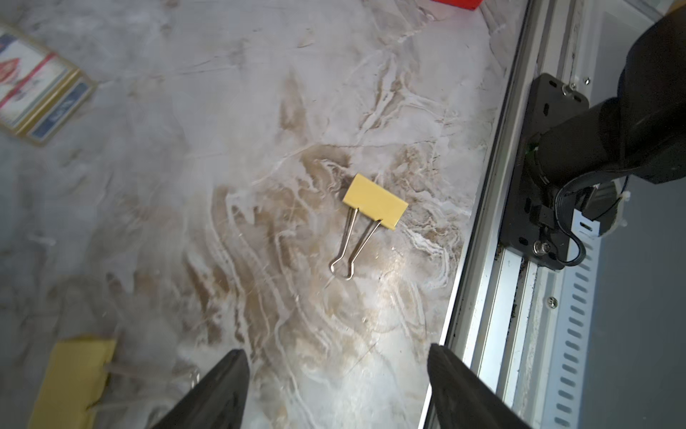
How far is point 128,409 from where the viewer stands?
15.8 centimetres

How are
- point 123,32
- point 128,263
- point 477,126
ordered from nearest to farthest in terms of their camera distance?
1. point 128,263
2. point 123,32
3. point 477,126

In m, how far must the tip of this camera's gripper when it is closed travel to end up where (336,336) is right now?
0.10

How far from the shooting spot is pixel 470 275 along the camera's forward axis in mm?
229

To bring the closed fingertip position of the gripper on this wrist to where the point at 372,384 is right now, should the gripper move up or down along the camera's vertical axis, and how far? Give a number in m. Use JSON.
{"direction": "down", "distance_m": 0.070}

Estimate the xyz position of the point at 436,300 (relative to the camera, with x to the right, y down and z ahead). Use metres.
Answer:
(0.088, 0.065, 0.216)

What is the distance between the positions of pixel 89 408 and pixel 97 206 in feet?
0.40

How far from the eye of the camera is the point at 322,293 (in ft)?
0.65

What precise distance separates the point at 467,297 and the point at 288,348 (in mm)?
165

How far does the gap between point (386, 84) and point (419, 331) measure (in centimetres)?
22.3

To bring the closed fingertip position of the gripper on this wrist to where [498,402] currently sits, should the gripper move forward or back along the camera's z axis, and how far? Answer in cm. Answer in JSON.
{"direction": "back", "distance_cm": 3.0}

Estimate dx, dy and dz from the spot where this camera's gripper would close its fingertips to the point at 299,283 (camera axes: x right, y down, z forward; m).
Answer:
(-0.032, -0.005, 0.099)

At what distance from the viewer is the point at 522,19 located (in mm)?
302

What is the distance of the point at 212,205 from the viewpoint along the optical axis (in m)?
0.19

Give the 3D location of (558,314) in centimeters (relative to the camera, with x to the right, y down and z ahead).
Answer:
(22.1, 8.5, 24.1)

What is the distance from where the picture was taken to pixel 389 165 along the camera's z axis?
22.9 centimetres

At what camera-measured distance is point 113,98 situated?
0.19 meters

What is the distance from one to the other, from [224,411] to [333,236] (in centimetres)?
14.1

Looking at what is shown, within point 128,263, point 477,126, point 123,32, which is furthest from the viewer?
point 477,126

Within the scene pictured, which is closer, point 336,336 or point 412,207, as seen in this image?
point 336,336

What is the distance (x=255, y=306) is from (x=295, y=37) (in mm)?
232

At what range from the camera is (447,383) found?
7.7 centimetres

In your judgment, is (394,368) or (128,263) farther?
(394,368)

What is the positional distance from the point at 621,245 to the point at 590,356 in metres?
0.13

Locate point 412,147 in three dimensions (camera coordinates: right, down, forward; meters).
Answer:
(0.073, -0.070, 0.238)

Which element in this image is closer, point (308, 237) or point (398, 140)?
point (308, 237)

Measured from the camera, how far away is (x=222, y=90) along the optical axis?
0.681 ft
